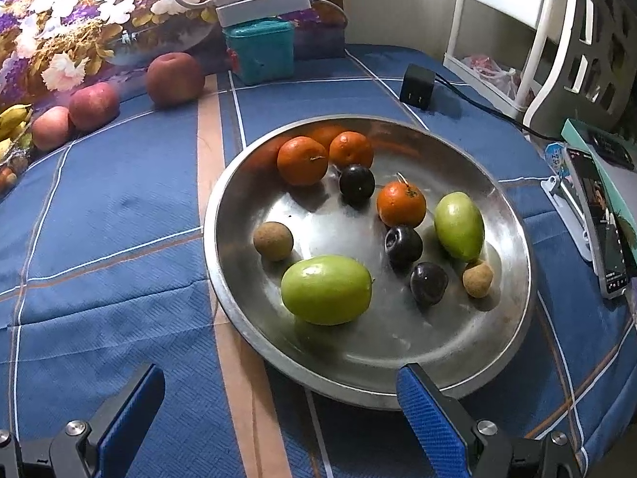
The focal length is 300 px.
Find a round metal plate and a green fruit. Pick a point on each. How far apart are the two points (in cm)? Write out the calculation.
Round metal plate: at (462, 340), depth ≈ 16.1 cm
Green fruit: at (326, 290), depth ≈ 15.1 cm
Difference in the image plane ≈ 10.0 cm
Depth difference = 16.1 − 15.1 = 1.0 cm
Total distance = √(difference in the image plane² + depth difference²) = √(10.0² + 1.0²) = 10.0 cm
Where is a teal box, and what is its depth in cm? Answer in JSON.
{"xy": [259, 44], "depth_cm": 27.3}
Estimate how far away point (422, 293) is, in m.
0.168
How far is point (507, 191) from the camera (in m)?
0.222
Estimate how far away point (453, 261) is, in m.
0.192
